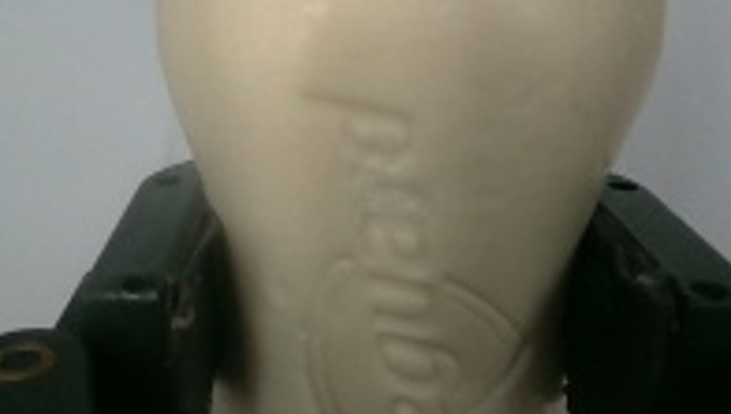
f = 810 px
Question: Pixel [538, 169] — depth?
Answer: 67 millimetres, roughly.

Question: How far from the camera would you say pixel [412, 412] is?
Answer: Approximately 74 millimetres.

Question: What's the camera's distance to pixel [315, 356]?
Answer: 72 millimetres, roughly.

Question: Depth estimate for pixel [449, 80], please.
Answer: Somewhere near 62 millimetres.

